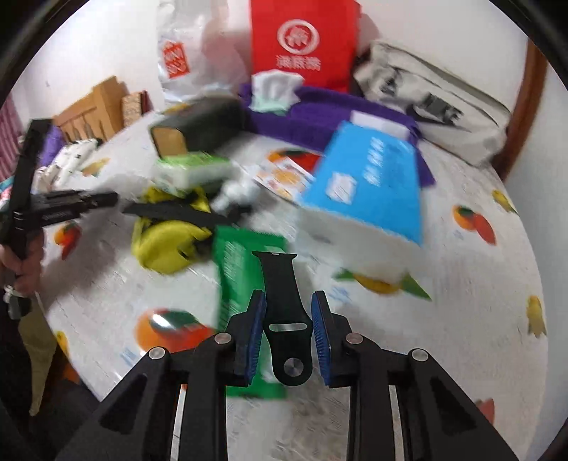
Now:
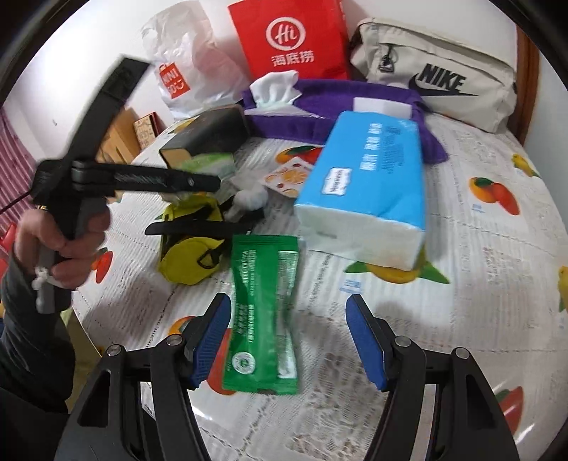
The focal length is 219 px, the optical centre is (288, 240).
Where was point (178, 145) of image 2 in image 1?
[171, 125]
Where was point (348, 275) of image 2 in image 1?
[335, 282]
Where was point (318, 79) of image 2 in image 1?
[320, 88]
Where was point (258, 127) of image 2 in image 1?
[254, 123]
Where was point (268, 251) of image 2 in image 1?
[255, 248]
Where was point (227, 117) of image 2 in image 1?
[223, 107]
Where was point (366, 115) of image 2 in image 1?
[368, 130]
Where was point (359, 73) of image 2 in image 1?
[359, 89]
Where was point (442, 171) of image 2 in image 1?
[428, 195]
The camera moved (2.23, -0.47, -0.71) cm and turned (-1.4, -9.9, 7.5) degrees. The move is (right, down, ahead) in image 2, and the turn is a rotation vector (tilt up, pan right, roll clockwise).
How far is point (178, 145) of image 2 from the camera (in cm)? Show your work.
Match in image 1: (171, 125)
Lens distortion: too large to triangulate
Depth by eye ≈ 23.7 cm
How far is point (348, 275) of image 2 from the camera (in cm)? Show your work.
Match in image 1: (335, 282)
Lens distortion: small
Corrected for the turn = (335, 282) rotated by (1.4, 9.9, -7.5) degrees = (381, 269)
Disparity in x = 381 - 348 = 33 px
Pixels from centre = 381 - 288 = 93 px
Depth = (focal length · move right - pixels from centre · move ahead) / disparity = (219 · 2.23 - 93 · (-0.71)) / 33 = (488.37 - (-66.03)) / 33 = 554.4 / 33 = 16.8 cm
